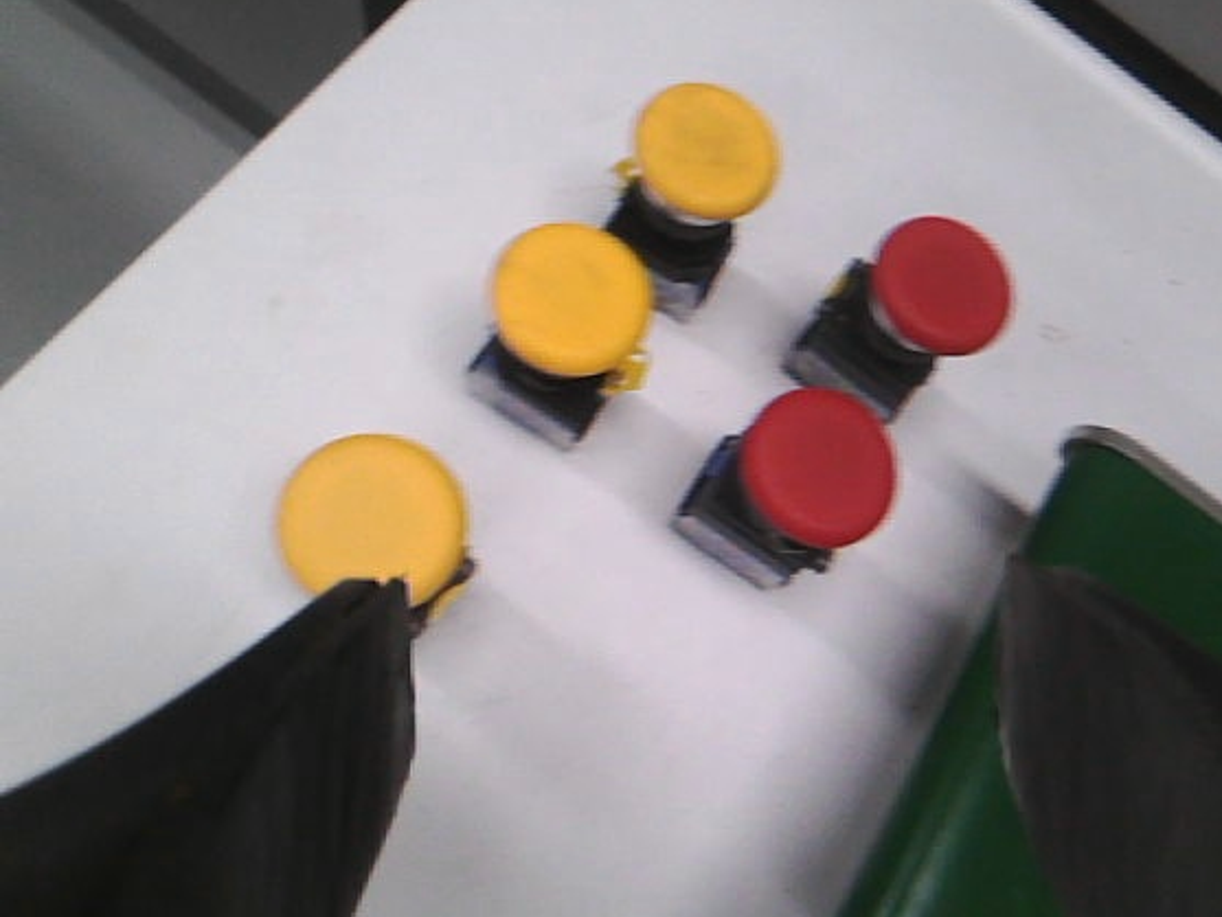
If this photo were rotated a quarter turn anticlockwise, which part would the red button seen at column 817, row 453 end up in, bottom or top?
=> top
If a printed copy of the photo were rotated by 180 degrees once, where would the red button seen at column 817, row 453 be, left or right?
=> left
